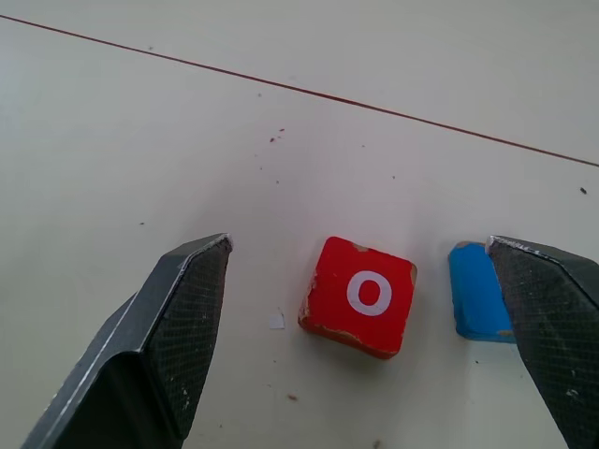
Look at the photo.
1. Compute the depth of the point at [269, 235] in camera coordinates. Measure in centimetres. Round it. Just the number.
14
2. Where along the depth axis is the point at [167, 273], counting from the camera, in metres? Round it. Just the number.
0.07
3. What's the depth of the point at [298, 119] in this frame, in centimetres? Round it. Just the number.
17
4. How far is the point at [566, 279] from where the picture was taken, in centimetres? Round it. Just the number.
7
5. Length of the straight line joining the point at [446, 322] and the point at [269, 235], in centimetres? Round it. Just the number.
7
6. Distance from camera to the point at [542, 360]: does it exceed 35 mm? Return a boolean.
true
